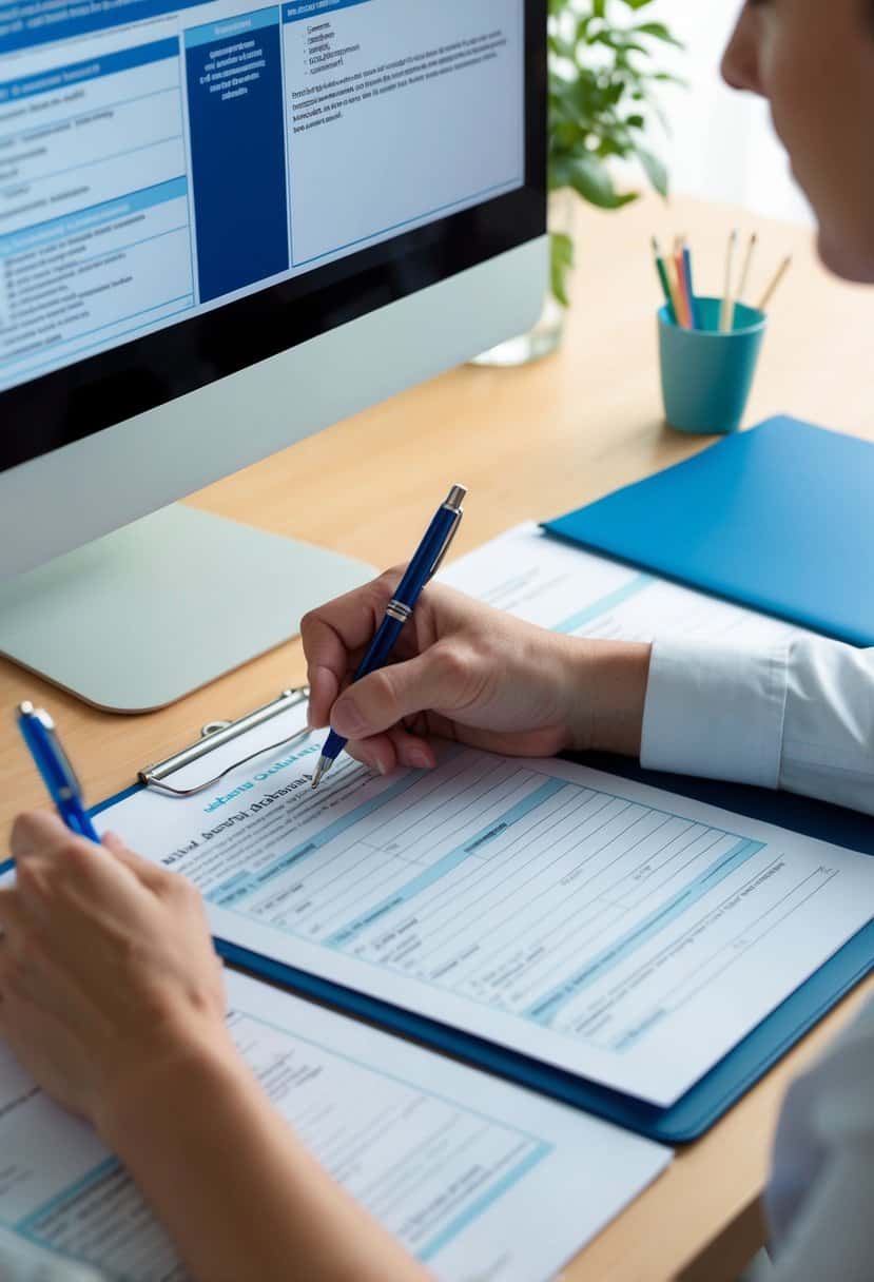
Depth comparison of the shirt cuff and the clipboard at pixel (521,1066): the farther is the shirt cuff.
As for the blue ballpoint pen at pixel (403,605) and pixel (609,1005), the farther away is the blue ballpoint pen at pixel (403,605).
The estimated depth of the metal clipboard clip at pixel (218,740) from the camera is 94.8cm.
